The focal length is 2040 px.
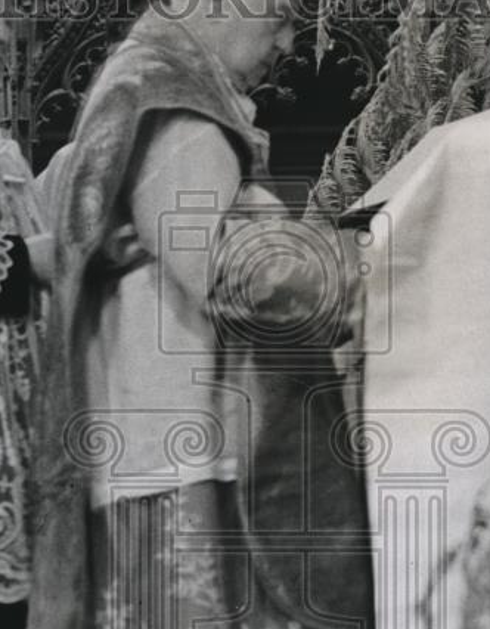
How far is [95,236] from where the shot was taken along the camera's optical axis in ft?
14.0

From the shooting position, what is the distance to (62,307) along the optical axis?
424 cm

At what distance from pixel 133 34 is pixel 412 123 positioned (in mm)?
610

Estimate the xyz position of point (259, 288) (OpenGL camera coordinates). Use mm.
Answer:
(29, 53, -4261)

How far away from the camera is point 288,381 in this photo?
13.9 ft

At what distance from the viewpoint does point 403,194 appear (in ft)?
14.1

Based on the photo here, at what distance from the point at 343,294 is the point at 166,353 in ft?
1.27

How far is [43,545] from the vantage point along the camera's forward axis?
4175mm

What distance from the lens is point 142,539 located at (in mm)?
4193

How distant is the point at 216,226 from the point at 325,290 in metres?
0.26

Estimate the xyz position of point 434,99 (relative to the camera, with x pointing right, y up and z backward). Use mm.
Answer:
(393, 446, -4334)

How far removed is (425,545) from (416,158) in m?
0.80

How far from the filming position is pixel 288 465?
4.22m

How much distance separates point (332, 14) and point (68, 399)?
3.20 ft

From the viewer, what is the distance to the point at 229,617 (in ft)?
13.7

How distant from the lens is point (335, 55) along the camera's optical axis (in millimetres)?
4331

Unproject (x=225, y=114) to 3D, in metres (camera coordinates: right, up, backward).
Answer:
(-0.04, 0.42, -4.31)

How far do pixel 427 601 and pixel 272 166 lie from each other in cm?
96
